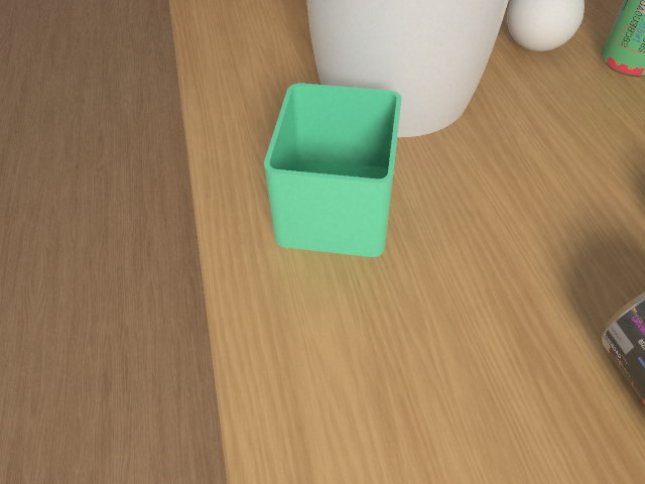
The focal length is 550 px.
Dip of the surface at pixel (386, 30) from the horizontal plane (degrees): 89
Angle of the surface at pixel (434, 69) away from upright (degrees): 5
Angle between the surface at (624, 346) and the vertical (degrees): 5
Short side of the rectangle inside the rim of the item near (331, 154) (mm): 73
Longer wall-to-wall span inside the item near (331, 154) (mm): 83
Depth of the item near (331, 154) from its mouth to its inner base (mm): 70
